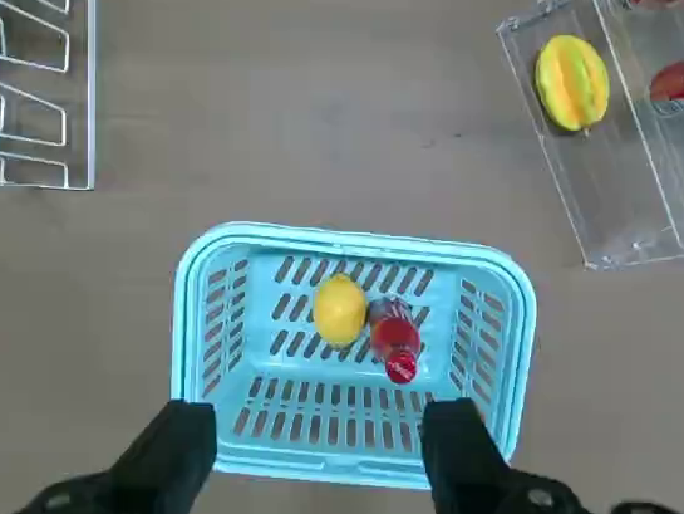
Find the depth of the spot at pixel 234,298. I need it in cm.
Its depth is about 54.7 cm.
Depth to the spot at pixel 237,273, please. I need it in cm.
The depth is 55.2 cm.
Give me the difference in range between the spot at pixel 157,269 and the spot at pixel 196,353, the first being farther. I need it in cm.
Depth difference is 16.2 cm.
